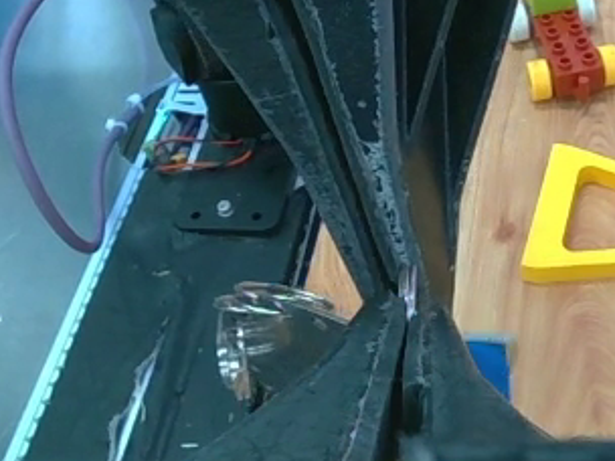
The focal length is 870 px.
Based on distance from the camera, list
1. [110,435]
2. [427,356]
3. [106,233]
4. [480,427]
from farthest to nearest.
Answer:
1. [106,233]
2. [110,435]
3. [427,356]
4. [480,427]

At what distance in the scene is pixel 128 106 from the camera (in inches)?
25.82

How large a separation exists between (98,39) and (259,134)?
204 millimetres

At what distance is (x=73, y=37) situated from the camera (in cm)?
72.7

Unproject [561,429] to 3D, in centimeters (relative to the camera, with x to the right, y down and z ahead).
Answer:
(12.9, 10.1, 42.7)

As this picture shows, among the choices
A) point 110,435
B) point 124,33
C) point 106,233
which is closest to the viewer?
point 110,435

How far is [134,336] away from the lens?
0.525 metres

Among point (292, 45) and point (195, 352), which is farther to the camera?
point (195, 352)

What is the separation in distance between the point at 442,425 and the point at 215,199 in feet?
1.612

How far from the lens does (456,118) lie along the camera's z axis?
180mm

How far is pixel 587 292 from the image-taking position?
18.63 inches

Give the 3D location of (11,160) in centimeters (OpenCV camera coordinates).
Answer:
(-20.5, -5.0, 65.0)

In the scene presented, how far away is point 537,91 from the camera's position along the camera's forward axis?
56.1 centimetres

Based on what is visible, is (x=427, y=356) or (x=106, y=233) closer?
(x=427, y=356)

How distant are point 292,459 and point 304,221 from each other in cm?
47.2

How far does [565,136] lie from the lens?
0.547m

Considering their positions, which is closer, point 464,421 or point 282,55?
point 464,421

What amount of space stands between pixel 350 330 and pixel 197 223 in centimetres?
44.5

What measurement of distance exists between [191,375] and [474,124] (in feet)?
1.150

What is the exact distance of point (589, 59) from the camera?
548 millimetres

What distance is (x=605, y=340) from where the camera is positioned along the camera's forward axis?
0.452 metres

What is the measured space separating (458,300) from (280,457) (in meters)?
0.419

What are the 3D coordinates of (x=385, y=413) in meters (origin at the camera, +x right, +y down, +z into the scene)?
(0.009, 0.020, 0.097)
